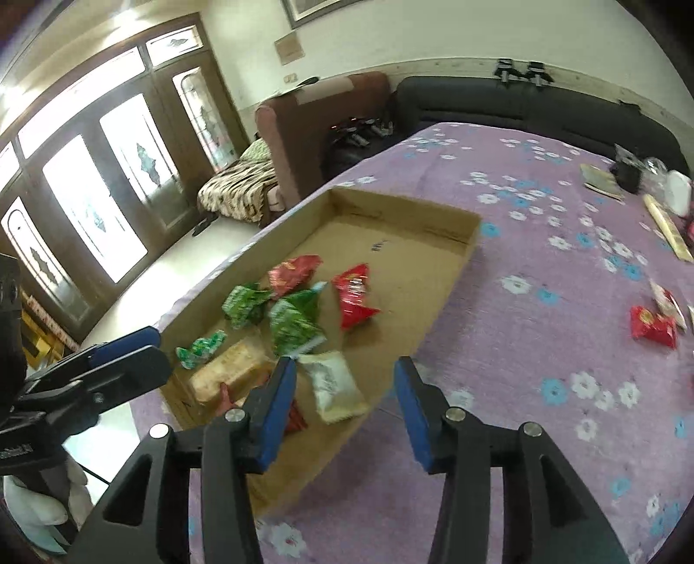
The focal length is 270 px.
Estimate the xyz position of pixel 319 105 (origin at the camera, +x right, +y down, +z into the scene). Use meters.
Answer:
(-0.141, -0.997, 1.150)

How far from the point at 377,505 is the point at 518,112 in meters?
1.570

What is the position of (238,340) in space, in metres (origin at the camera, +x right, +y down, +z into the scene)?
(-0.103, 0.045, 0.239)

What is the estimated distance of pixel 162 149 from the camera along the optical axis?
2034 millimetres

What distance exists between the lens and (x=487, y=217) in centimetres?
28.2

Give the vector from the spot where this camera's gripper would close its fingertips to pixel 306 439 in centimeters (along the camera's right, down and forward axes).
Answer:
(-2.9, 6.5, 3.5)

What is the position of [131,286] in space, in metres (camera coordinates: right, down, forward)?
(-2.350, -0.081, 2.214)

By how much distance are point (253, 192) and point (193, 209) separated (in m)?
1.512

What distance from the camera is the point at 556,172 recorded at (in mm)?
324

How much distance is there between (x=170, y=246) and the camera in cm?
251.1

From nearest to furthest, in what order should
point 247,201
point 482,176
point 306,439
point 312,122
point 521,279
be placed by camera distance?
point 306,439
point 521,279
point 482,176
point 312,122
point 247,201

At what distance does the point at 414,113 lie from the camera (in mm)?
1309

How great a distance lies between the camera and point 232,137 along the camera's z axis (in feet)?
8.663

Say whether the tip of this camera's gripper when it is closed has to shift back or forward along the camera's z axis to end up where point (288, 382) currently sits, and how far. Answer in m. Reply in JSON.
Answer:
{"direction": "back", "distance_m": 0.026}

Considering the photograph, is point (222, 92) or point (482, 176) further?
point (222, 92)

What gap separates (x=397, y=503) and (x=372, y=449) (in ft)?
0.139

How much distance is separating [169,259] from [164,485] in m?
2.892

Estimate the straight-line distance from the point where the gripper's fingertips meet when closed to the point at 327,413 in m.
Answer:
0.053

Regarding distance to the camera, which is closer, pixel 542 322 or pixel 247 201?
pixel 542 322

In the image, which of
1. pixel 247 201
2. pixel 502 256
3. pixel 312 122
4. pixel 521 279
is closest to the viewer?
pixel 521 279

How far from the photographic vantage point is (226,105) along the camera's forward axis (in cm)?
237.4

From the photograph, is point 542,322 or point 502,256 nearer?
point 542,322

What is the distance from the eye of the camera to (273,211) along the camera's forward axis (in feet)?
5.350

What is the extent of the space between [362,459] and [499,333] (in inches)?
5.49

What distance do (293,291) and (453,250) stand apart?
0.535ft

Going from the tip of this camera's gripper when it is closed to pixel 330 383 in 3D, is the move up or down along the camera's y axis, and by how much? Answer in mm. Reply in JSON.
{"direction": "down", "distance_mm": 23}

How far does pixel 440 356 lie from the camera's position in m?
0.187
